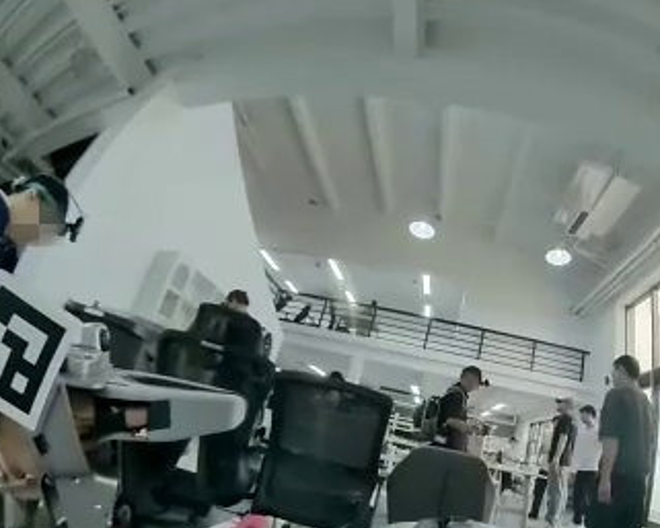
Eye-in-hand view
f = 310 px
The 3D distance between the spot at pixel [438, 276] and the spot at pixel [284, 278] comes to 381 cm.
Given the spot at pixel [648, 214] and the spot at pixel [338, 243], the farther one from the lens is the spot at pixel [338, 243].
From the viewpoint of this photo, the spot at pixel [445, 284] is 674 cm away.
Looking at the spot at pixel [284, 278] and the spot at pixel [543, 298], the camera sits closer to the spot at pixel [543, 298].
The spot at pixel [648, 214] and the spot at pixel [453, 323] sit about 454 cm from each other.
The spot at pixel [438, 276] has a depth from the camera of 679 cm.
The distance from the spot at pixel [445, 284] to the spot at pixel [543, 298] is 236 cm.
